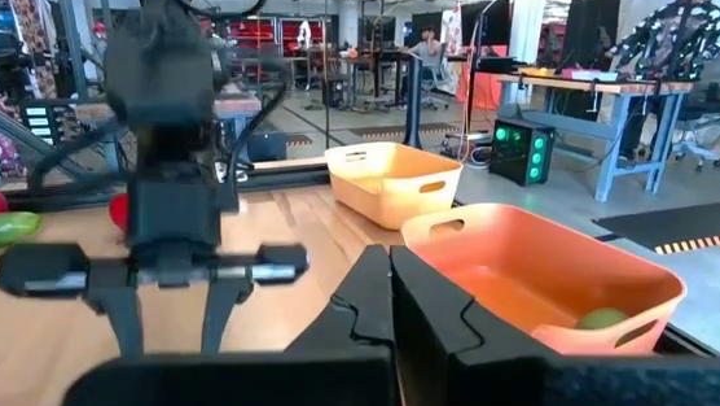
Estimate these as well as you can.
Is the camera closer to the spot at pixel [332, 206] than to the spot at pixel [369, 240]? no
please estimate depth for the spot at pixel [578, 243]
Use mm. Just the number. 389
The spot at pixel [562, 256] is how far from the camera (mm)? Just the number. 403
Going by depth from the camera, is the spot at pixel [639, 156] the nearer one relative to the spot at pixel [483, 130]? yes
i need the depth for the spot at pixel [671, 96]
Use mm. Just the number. 3430
